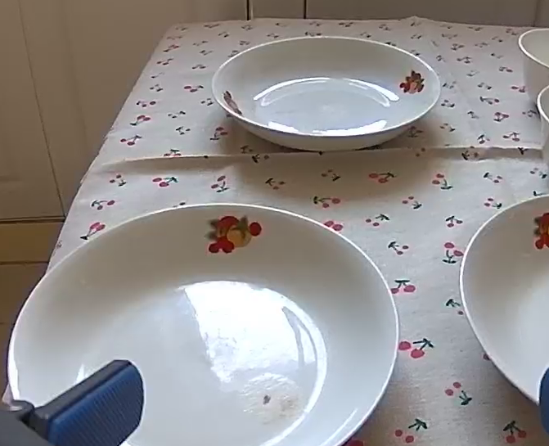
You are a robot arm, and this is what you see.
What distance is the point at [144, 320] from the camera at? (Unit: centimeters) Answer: 31.3 centimeters
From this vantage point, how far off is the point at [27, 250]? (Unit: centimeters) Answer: 117.2 centimeters
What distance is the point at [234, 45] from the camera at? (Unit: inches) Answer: 24.2 inches
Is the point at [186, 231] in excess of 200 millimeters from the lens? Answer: Yes
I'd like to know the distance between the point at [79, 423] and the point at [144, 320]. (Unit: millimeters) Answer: 206 millimeters
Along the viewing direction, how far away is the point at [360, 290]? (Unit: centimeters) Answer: 29.5 centimeters
